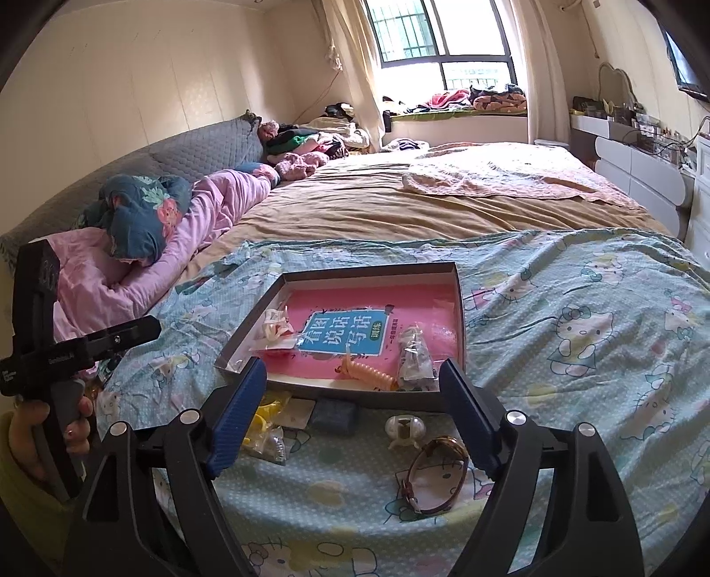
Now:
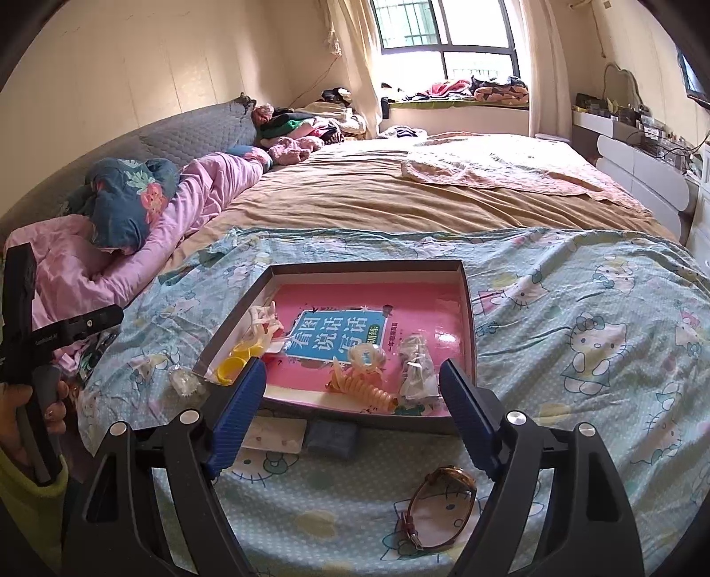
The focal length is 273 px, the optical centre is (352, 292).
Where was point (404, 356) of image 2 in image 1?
[402, 344]
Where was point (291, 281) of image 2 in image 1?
[302, 287]
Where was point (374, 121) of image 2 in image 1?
[377, 134]
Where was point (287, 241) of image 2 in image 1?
[297, 252]
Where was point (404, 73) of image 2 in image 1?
[405, 85]
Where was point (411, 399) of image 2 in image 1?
[408, 380]
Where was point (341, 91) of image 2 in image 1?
[343, 106]
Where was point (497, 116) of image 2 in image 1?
[497, 124]
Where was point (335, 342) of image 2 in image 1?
[342, 338]
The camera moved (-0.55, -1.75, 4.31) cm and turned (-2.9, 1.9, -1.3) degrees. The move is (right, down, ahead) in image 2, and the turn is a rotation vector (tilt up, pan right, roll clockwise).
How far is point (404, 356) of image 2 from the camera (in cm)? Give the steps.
Same point in image 1: (402, 344)
Lens distortion: small
Without the rotation = (402, 344) rotated by (2.9, -1.9, 1.3) degrees = (391, 331)
Shift in y = 331 - 356 = -25 px
Pixels from centre = 331 - 292 = 39 px
Depth = (focal length * move down - pixels from centre * move ahead) / shift = (273 * (-1.75) - 39 * 4.31) / (-25) = (-477.75 - 168.09) / (-25) = -645.84 / (-25) = 25.8 cm
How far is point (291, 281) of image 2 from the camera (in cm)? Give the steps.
Same point in image 1: (302, 287)
Lens distortion: small
Without the rotation = (302, 287) rotated by (2.9, -1.9, 1.3) degrees = (293, 272)
Shift in y = 272 - 281 = -9 px, too small to triangulate
Depth ~ 44.1 cm
